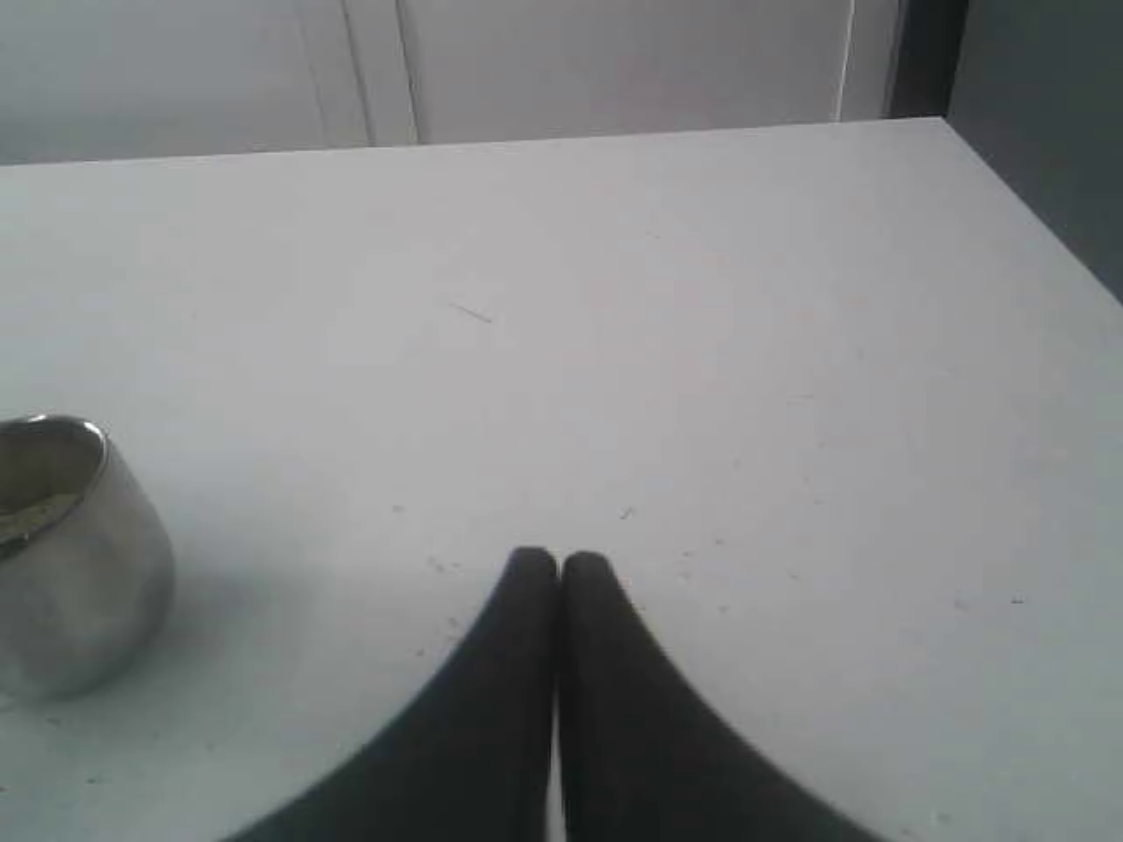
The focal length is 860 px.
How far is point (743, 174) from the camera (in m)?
0.63
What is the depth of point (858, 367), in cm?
43.1
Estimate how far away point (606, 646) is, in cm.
9.0
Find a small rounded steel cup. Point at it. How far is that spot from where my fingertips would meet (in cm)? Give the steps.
Where the fingertips would meet: pixel (555, 614), depth ≈ 12.0 cm
Small rounded steel cup: pixel (71, 563), depth ≈ 28.7 cm
Forward = object depth - fingertip depth = 28.7 - 12.0 = 16.7 cm
Right of the fingertips ≈ -16.0 cm
Down from the fingertips ≈ 2.7 cm
Total distance = √(forward² + right² + down²) = √(16.7² + (-16.0)² + 2.7²) = 23.3 cm
